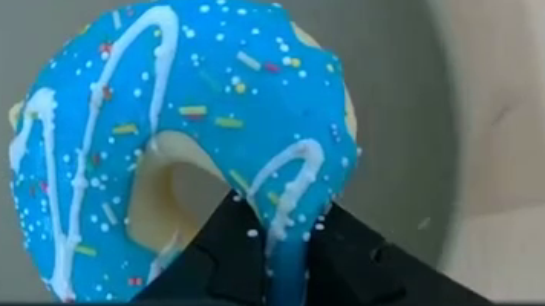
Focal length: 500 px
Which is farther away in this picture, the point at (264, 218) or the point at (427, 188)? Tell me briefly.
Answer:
The point at (427, 188) is the farther one.
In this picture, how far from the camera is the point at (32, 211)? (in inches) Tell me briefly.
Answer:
3.9 inches, roughly.
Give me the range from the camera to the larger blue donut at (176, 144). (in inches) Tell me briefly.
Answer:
The larger blue donut at (176, 144) sits about 3.8 inches away.
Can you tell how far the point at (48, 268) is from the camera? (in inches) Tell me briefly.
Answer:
Close to 4.0 inches.
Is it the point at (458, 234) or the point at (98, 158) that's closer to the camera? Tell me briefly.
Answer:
The point at (98, 158).
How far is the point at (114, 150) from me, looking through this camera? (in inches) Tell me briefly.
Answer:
3.7 inches, roughly.
